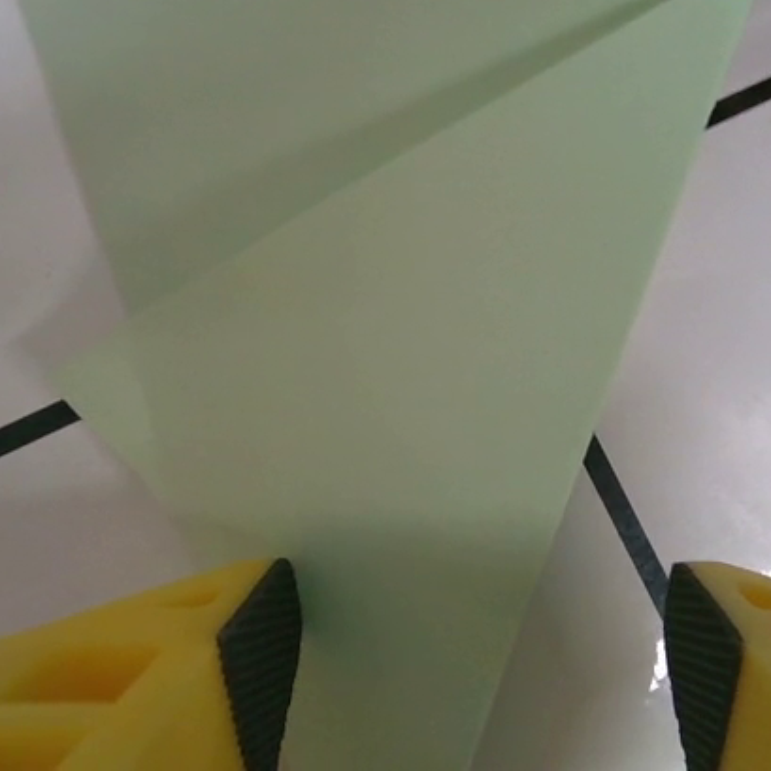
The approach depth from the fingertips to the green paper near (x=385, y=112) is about 2.1 inches.
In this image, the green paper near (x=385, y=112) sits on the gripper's left.
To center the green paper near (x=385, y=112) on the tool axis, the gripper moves 0.6 inches left and 1.9 inches up.
